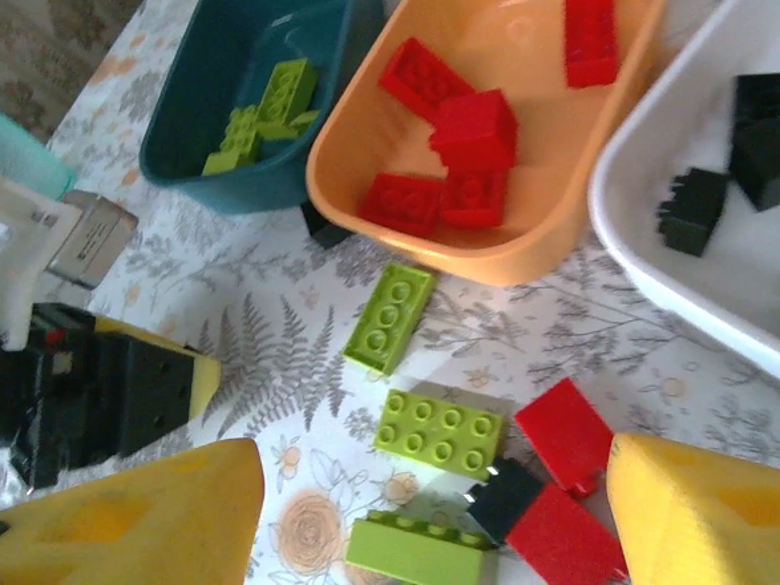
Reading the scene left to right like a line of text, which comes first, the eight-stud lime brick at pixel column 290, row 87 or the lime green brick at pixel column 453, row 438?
the eight-stud lime brick
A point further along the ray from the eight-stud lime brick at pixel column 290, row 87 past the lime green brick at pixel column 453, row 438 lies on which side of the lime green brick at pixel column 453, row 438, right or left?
right
